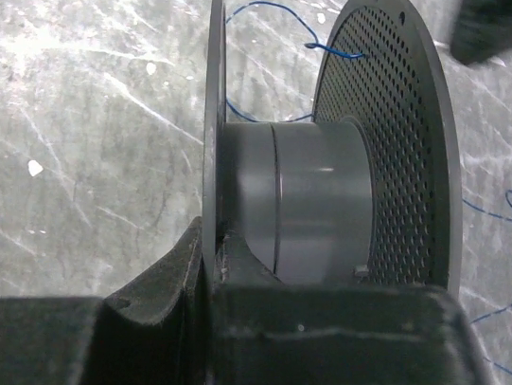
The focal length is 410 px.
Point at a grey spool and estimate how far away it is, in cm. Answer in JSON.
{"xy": [335, 186], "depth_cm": 16.7}
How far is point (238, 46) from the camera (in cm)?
31.5
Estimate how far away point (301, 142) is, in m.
0.176
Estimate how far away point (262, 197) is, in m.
0.166
